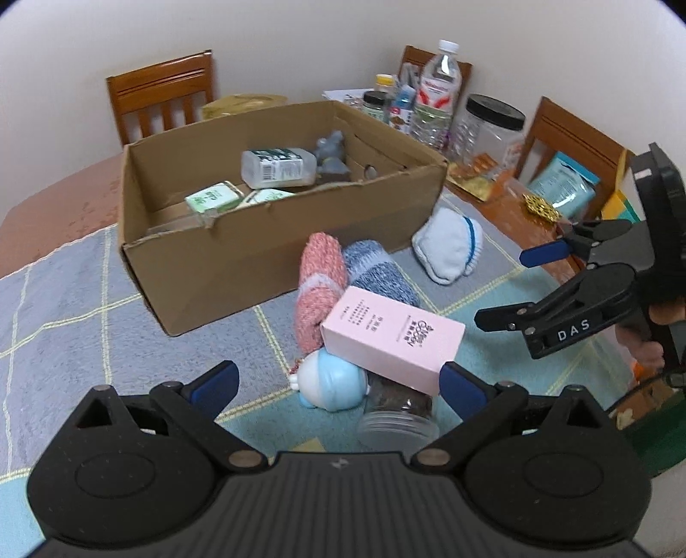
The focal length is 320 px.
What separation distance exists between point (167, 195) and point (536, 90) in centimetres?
114.5

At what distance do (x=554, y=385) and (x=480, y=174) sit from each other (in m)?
0.331

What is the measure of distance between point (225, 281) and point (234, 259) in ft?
0.076

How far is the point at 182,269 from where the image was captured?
0.205 metres

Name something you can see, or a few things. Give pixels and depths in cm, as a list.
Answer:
- plaid mat [86,309]: 25.6 cm
- blue rolled cloth [377,270]: 25.7 cm
- cardboard box [240,257]: 22.5 cm
- pink carton [392,337]: 17.8 cm
- pale blue toy [332,381]: 19.7 cm
- white bottle [279,168]: 35.9 cm

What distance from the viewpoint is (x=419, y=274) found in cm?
32.1

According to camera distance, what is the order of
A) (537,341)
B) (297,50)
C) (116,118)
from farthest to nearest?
1. (297,50)
2. (116,118)
3. (537,341)

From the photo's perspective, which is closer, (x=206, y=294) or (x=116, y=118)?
(x=206, y=294)

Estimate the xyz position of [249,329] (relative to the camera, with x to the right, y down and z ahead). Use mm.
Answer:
(-77, 35, 265)

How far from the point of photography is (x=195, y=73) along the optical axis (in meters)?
0.826

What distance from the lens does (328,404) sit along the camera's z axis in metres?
0.201

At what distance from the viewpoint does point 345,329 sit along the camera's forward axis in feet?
0.604

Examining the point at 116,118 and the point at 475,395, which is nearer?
the point at 475,395

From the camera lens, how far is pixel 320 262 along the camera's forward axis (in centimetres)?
23.0

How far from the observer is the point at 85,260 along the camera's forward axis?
0.299m

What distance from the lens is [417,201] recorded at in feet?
0.950

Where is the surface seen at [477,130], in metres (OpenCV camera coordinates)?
(0.195, -0.222, 0.379)

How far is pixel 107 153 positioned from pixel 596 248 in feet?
4.339
